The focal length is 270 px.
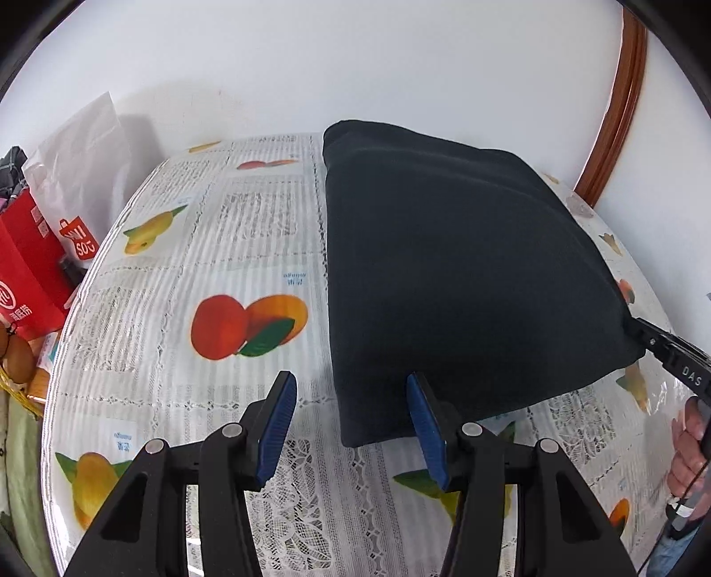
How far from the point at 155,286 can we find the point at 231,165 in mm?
216

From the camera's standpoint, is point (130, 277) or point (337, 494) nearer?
point (337, 494)

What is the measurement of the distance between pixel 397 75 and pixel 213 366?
0.481 metres

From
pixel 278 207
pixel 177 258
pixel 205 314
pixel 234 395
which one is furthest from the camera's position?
pixel 278 207

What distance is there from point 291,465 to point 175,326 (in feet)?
0.411

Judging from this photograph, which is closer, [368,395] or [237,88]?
[368,395]

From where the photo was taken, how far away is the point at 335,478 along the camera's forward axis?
12.5 cm

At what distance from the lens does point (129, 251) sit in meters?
0.208

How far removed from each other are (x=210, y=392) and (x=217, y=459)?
0.314 feet

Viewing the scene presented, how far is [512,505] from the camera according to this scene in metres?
0.113

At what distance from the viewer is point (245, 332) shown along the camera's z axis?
0.172m

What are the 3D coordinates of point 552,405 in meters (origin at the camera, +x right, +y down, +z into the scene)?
(0.149, 0.072, 0.155)

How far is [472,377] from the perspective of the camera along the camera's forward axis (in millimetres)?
136

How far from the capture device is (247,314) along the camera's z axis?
18.0 cm

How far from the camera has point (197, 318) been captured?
174 millimetres

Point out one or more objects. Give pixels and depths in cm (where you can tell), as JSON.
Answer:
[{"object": "black garment", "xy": [453, 275]}, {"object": "white plastic bag", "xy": [80, 177]}, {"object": "fruit-print tablecloth", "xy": [200, 248], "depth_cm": 21.5}, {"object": "red box", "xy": [26, 262]}]

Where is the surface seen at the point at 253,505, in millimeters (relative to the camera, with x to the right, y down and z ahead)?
(-52, 104, 110)

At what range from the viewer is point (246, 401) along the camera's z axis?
14.5cm
